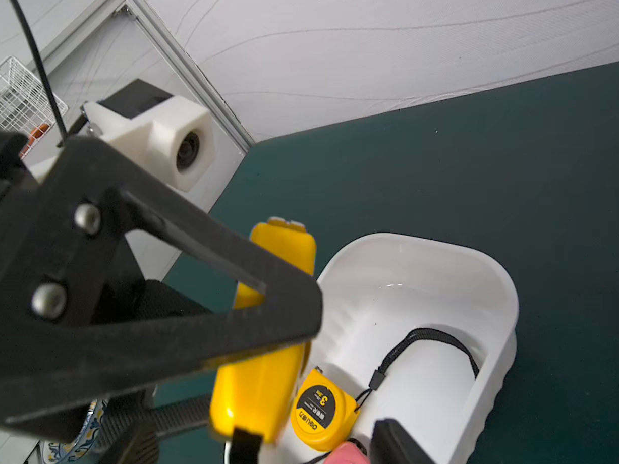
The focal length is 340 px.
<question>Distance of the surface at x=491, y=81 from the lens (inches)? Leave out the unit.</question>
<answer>19.8</answer>
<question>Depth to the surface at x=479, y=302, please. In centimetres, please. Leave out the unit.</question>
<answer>29.0</answer>
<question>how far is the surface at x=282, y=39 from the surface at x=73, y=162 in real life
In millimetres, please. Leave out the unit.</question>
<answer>581</answer>
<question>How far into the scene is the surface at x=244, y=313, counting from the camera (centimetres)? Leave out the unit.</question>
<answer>8.5</answer>
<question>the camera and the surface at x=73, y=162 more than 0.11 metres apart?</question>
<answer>No.</answer>
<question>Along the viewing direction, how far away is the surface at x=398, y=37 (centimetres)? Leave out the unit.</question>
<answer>50.8</answer>
